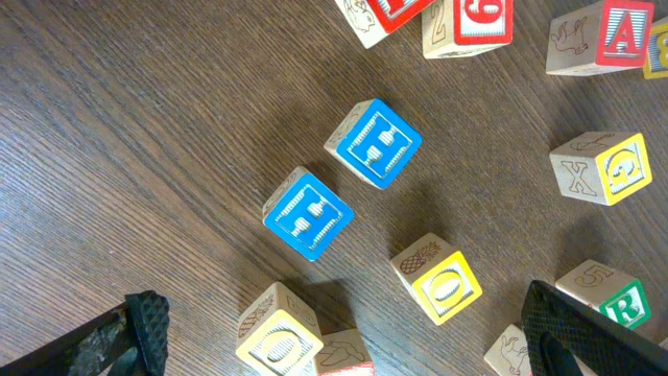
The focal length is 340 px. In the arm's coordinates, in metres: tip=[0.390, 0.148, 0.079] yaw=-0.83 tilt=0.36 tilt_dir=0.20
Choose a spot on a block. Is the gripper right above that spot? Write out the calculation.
Block: pixel (599, 161)
Where the gripper would land: (307, 245)
Offset right in the picture ~ 0.153 m
Offset up in the picture ~ 0.039 m
Picture right, in the arm's axes = (cos(yaw), sin(yaw)) = (cos(-0.83), sin(-0.83)) = (0.675, -0.738)
Picture up, in the arm's axes = (-sin(yaw), cos(yaw)) = (0.738, 0.675)
Move = offset right * picture right + offset up * picture up = 0.153 * (0.675, -0.738) + 0.039 * (0.738, 0.675) = (0.132, -0.087) m
New position = tip + move = (0.390, 0.148) + (0.132, -0.087) = (0.522, 0.061) m
Length of the move = sqrt(0.132**2 + (-0.087)**2) = 0.158 m
Lined up (within 0.02 m)? 0.158 >= 0.02, so no
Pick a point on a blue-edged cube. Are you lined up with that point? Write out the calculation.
Blue-edged cube: pixel (374, 142)
Where the gripper would land: (307, 245)
Offset right in the picture ~ 0.029 m
Offset up in the picture ~ 0.047 m
Picture right, in the arm's axes = (cos(yaw), sin(yaw)) = (cos(-0.83), sin(-0.83)) = (0.675, -0.738)
Picture up, in the arm's axes = (-sin(yaw), cos(yaw)) = (0.738, 0.675)
Move = offset right * picture right + offset up * picture up = 0.029 * (0.675, -0.738) + 0.047 * (0.738, 0.675) = (0.054, 0.010) m
New position = tip + move = (0.390, 0.148) + (0.054, 0.010) = (0.444, 0.158) m
Length of the move = sqrt(0.054**2 + 0.010**2) = 0.055 m
Lined up (within 0.02 m)? 0.055 >= 0.02, so no
